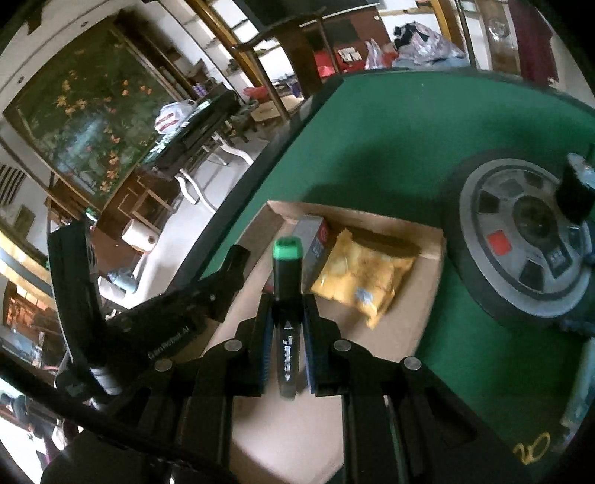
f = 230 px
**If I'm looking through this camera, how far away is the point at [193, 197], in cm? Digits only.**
210.4

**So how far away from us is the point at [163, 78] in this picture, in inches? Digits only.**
79.8

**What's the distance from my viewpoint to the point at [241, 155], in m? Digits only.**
1.825

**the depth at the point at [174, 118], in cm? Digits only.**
134.7

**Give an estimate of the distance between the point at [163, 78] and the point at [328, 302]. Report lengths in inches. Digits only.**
128.1

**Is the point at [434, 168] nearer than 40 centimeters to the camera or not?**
yes

